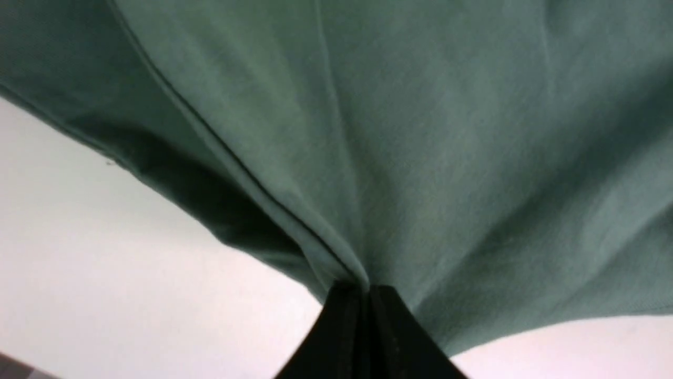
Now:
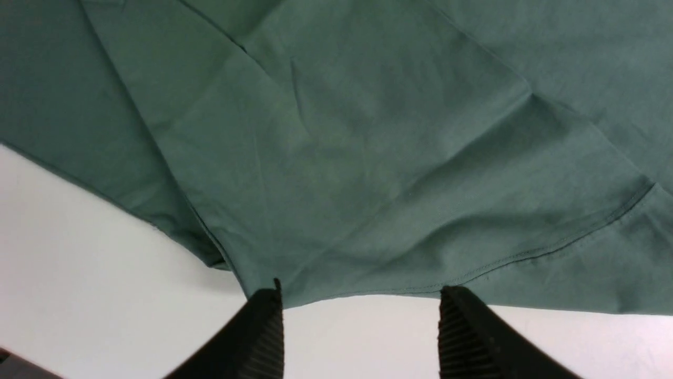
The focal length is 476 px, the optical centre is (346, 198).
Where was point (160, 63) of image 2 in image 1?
out of view
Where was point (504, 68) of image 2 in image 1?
out of view
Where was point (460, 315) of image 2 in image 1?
on the gripper
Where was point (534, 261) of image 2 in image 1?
out of view
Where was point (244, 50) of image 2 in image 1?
out of view
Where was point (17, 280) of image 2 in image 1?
out of view
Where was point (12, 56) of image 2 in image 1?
out of view
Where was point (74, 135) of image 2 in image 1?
out of view
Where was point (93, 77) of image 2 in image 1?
out of view
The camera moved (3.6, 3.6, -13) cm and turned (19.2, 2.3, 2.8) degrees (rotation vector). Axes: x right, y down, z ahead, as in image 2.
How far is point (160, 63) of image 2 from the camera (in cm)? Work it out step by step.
Match in image 1: out of view, so can't triangulate
Depth by eye ≈ 29.0 cm
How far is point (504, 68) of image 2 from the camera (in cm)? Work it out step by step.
Match in image 1: out of view, so can't triangulate
Depth by eye ≈ 29.3 cm
